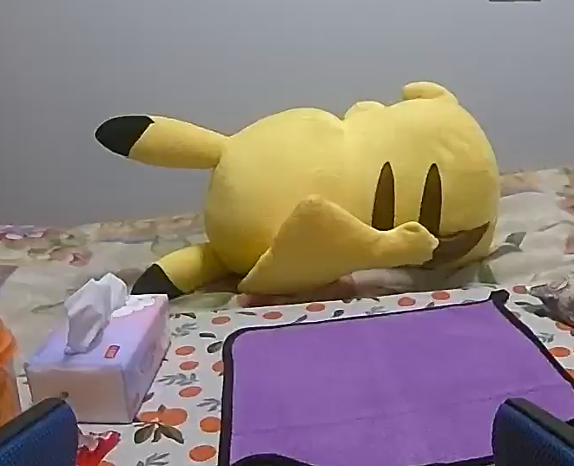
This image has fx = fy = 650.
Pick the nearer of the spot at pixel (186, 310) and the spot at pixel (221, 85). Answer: The spot at pixel (186, 310).
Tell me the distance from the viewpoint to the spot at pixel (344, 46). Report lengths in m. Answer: About 1.816 meters.
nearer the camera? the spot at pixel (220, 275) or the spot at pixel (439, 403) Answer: The spot at pixel (439, 403).
